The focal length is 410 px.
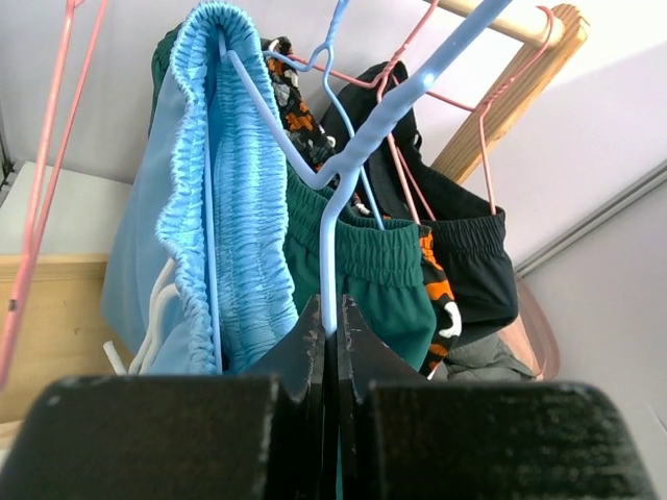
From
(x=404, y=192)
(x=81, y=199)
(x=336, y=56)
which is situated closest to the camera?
(x=404, y=192)

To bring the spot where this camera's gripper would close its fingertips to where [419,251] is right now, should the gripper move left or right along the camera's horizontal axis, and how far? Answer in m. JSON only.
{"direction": "right", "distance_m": 0.066}

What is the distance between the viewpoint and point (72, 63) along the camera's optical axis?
562mm

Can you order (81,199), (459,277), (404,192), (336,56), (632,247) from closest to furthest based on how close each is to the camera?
(459,277), (404,192), (336,56), (81,199), (632,247)

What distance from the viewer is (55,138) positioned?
2.154 feet

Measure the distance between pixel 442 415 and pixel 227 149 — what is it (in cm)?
19.6

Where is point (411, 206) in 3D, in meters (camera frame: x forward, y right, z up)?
(0.487, 0.095, 0.051)

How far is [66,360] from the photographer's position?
1.728ft

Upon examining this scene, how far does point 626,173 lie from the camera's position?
853mm

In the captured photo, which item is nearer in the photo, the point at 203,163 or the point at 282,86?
the point at 203,163

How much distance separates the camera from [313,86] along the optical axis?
2.026 feet

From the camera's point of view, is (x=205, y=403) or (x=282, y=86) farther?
(x=282, y=86)

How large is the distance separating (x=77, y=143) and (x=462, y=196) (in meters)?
0.625

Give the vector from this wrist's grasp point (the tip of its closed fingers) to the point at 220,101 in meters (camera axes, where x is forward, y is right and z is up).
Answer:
(0.057, -0.056, 0.094)

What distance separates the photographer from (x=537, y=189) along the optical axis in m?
0.863

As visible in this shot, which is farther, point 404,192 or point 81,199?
point 81,199

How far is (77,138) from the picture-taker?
2.168 feet

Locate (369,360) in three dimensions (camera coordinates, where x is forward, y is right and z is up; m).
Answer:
(0.083, 0.008, -0.023)

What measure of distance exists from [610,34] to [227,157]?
2.202 feet

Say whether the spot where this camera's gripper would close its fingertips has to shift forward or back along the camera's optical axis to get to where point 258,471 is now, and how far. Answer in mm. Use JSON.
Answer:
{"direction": "back", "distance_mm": 118}

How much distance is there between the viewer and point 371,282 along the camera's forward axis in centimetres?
29.1

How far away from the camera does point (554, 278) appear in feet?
3.318

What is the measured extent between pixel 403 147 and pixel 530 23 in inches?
8.06

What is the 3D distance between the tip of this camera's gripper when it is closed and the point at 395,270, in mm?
144

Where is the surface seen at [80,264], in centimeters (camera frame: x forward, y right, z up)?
(57.4, -36.4, -2.3)

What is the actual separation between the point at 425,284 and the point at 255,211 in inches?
7.05

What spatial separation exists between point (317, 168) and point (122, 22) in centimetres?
35.9
